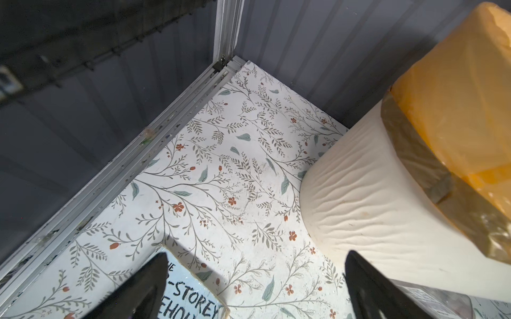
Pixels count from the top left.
- How far must the end effector move forward until its tips are level with the bin at (359, 198), in centimetres? Tell me briefly.
- Looks like 11.1 cm.
- left or right of the gripper, the bin at (359, 198)? Tell me briefly.
- Right, as far as I can tell.
